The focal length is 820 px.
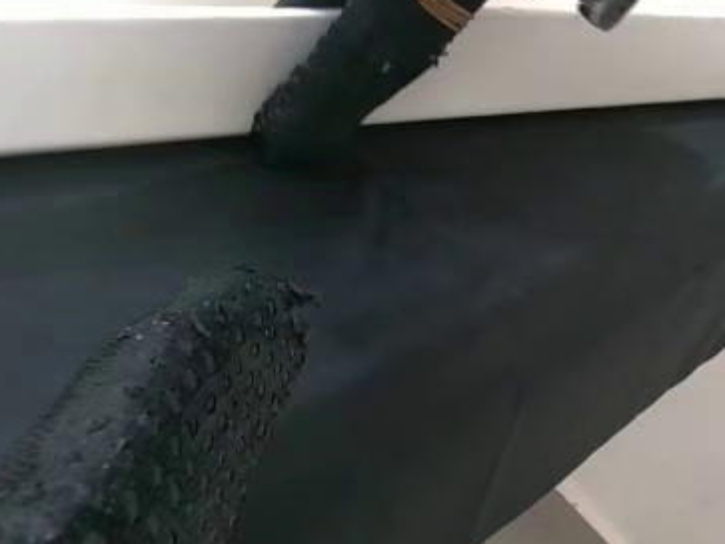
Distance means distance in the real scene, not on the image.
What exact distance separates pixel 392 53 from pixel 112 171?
72 mm

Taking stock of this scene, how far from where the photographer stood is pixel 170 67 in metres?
0.200

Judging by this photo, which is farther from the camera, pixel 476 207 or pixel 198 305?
pixel 476 207

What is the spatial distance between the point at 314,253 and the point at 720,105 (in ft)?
0.718

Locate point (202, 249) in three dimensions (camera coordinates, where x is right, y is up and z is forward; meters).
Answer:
(-0.036, 0.005, 0.193)

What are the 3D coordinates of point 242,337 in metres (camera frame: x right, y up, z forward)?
(-0.012, -0.007, 0.085)

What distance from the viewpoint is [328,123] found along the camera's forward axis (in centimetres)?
21.4

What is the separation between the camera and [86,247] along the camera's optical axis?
0.624ft

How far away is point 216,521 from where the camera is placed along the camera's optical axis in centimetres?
8.0

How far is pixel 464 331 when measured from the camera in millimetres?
206

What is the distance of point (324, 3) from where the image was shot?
21.7 cm

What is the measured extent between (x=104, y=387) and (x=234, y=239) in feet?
0.418

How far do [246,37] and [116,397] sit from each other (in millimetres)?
149

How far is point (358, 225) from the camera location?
21.3 cm

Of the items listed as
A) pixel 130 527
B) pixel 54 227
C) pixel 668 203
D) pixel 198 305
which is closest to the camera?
pixel 130 527

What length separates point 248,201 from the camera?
20.8 centimetres

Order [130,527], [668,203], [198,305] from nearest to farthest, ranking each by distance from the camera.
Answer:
[130,527] < [198,305] < [668,203]

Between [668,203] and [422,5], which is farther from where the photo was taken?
[668,203]

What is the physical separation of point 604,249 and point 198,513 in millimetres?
190

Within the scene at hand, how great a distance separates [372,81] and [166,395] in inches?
5.85

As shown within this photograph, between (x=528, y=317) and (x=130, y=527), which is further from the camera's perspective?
(x=528, y=317)

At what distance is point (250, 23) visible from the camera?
200 millimetres

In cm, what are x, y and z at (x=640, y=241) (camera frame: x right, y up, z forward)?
(9.0, 1.0, 25.4)
